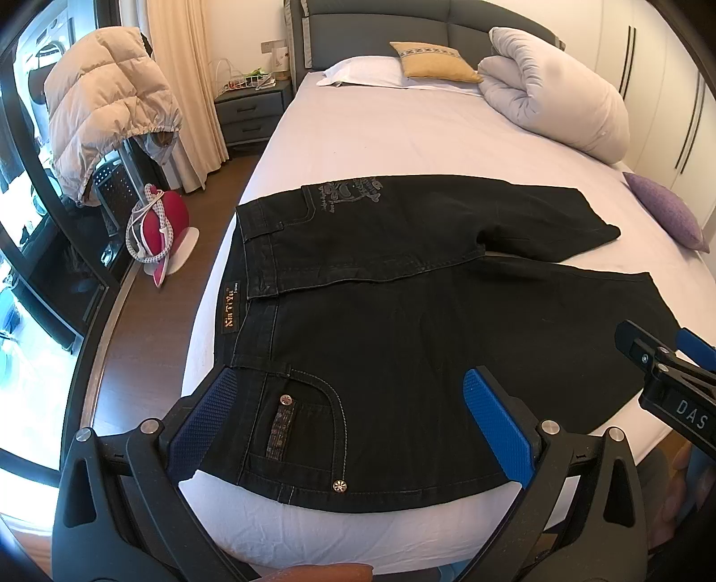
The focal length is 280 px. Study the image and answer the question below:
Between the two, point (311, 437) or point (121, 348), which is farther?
point (121, 348)

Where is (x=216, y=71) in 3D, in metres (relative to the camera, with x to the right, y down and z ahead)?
(-0.956, -1.536, 1.289)

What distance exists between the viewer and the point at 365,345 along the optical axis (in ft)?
0.749

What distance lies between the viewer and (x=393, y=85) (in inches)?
41.33

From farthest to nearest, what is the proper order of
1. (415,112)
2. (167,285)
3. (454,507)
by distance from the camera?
(167,285) → (415,112) → (454,507)

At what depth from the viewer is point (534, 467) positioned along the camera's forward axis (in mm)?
53

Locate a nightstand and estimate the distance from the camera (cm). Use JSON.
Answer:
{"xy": [251, 112], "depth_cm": 138.7}

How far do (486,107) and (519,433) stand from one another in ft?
4.274

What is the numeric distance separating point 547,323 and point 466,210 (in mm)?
184

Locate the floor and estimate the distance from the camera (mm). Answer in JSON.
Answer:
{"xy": [155, 328], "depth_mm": 920}

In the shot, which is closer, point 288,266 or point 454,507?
point 454,507

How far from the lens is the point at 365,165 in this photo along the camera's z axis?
0.519 metres

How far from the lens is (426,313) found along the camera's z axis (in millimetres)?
248

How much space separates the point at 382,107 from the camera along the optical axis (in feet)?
2.581

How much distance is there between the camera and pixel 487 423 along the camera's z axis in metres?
0.084

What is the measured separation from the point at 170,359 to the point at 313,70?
5.814ft

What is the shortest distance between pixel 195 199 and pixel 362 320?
1.585 meters

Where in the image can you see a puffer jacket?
[103,107]

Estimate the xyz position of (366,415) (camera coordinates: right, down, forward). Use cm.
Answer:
(1.0, 9.2, 19.3)

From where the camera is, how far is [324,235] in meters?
0.310
